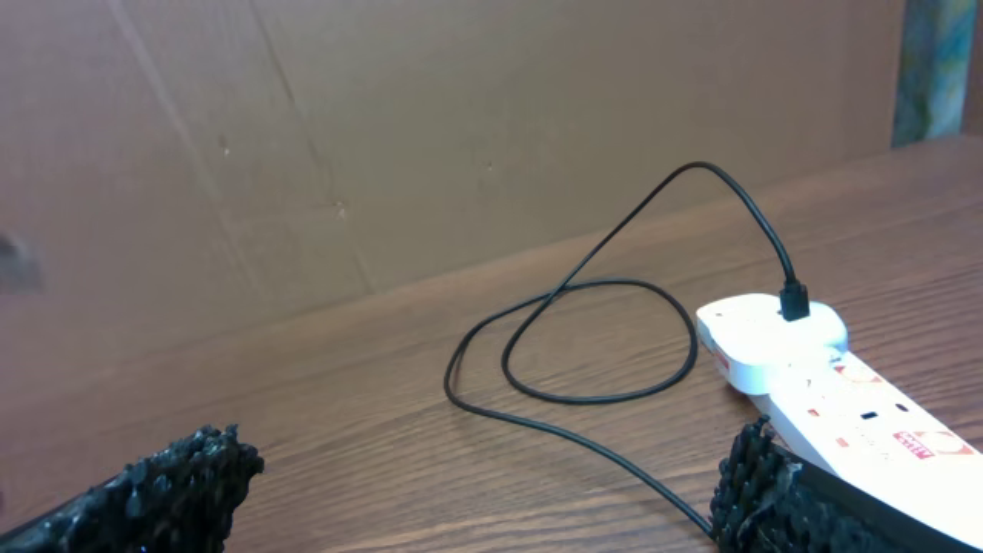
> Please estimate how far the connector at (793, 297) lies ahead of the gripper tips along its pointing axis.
The approach-axis offset between the TCP and the connector at (793, 297) is 19.0 centimeters.
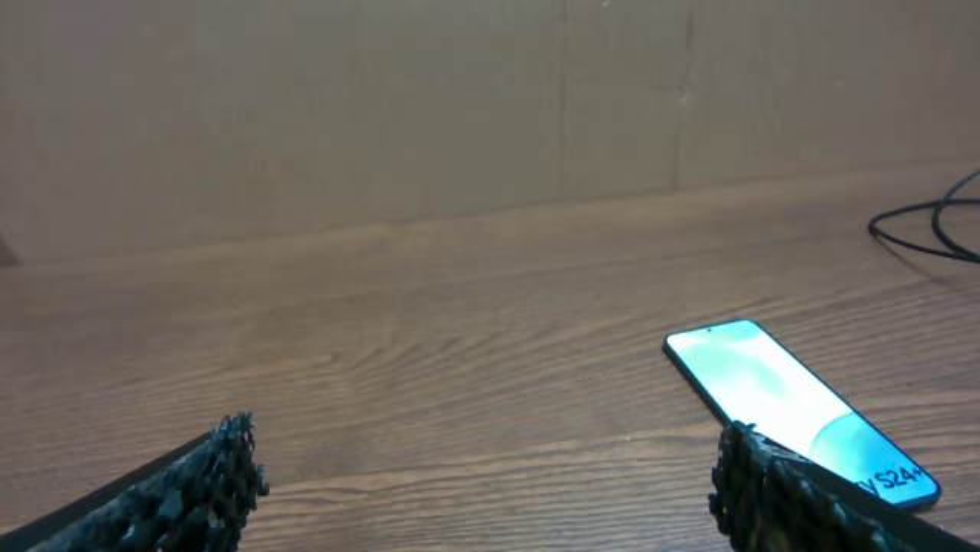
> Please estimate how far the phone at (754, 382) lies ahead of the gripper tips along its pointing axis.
The approach-axis offset between the TCP and the phone at (754, 382) is 18.8 centimeters.
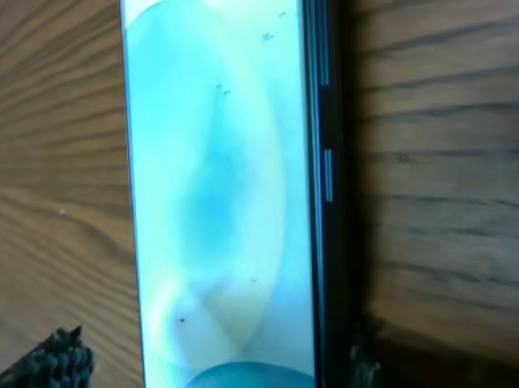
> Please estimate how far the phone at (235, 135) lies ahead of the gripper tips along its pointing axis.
The approach-axis offset between the TCP and the phone at (235, 135) is 2.5 centimeters.
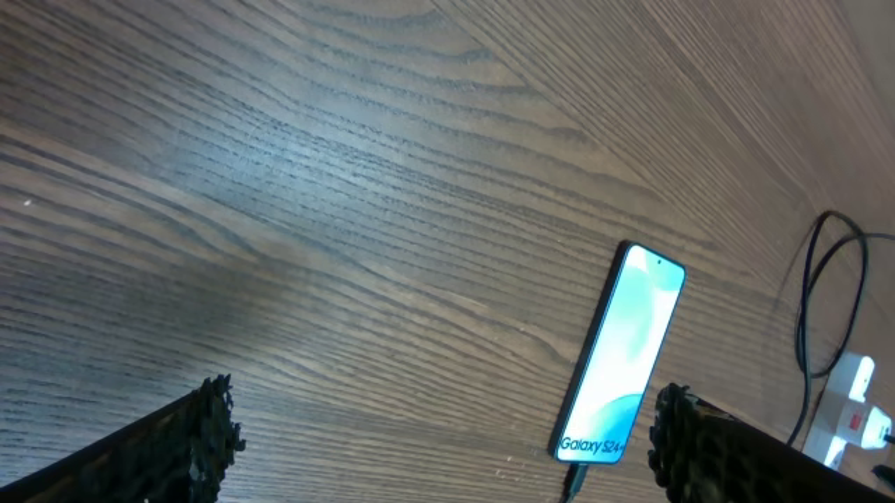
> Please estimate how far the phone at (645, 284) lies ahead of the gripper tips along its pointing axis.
The approach-axis offset between the TCP and the phone at (645, 284) is 20.3 centimeters.
